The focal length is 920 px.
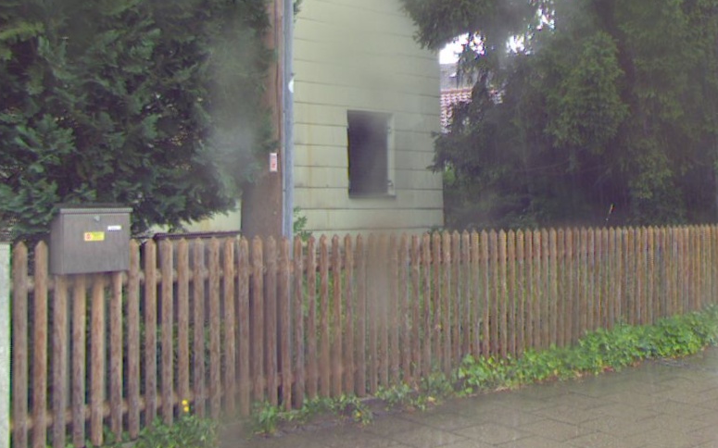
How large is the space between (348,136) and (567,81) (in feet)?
13.5

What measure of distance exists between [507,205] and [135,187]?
11.0 m

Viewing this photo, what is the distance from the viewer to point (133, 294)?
4.81m

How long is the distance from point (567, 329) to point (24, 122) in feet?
14.2

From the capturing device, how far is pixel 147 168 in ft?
19.7

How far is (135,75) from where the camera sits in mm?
4935

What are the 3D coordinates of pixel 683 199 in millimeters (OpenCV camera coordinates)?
(3889, -288, 10979)

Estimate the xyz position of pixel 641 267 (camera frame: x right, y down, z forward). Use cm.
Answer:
(241, 35, 783)

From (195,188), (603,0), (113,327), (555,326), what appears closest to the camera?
(195,188)

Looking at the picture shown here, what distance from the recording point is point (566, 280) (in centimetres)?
719

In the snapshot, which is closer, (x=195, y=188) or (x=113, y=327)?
(x=195, y=188)

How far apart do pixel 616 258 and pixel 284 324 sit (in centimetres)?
285

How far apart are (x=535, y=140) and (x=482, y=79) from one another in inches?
50.0

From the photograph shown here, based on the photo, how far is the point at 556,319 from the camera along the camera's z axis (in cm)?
709

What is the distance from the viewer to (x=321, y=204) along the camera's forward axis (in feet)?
39.5

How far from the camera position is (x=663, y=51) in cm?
865

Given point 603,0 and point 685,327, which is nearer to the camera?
point 685,327

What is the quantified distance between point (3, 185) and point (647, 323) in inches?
214

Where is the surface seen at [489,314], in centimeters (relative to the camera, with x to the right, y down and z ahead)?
(99, 65, 692)

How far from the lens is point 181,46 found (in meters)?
5.02

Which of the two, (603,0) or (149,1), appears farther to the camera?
(603,0)

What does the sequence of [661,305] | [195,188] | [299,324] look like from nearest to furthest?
1. [195,188]
2. [299,324]
3. [661,305]

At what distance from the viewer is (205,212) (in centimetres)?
540
